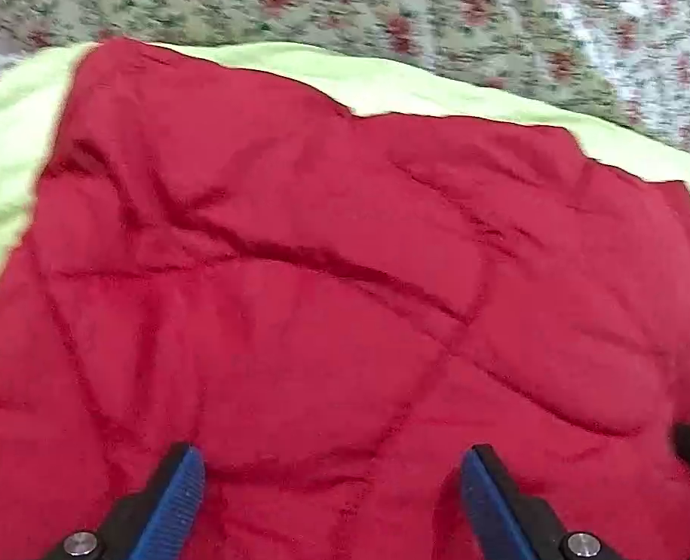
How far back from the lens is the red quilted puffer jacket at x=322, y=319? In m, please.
Its depth is about 0.141 m.

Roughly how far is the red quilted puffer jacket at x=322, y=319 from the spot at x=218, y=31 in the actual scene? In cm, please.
Straight line: 42.0 cm.

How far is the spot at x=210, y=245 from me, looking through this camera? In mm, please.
157 mm from the camera.

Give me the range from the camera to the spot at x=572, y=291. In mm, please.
174 mm from the camera.

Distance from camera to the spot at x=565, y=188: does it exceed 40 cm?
No.

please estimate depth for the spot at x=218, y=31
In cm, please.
About 43.0 cm.

